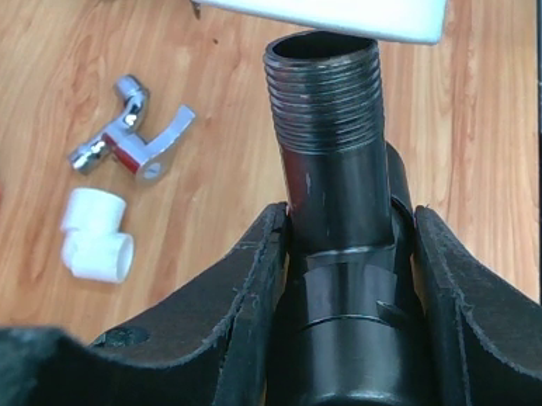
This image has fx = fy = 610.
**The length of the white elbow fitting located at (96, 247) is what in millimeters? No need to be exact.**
60 millimeters

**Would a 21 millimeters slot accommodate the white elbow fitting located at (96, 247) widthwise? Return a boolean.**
false

